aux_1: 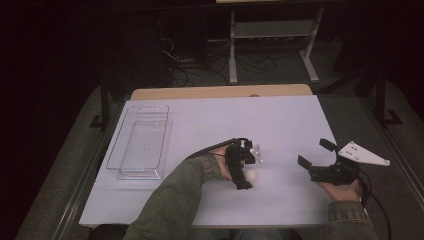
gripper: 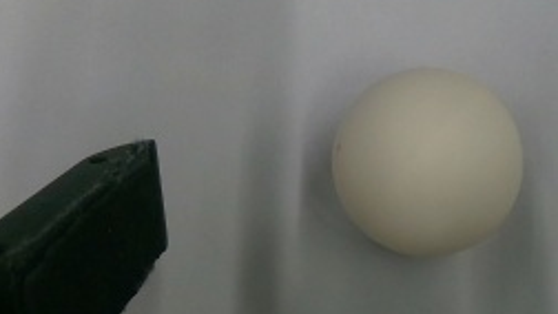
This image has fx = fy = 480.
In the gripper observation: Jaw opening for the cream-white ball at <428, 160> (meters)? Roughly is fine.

0.04

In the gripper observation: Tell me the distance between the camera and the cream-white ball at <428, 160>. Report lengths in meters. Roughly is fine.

0.09

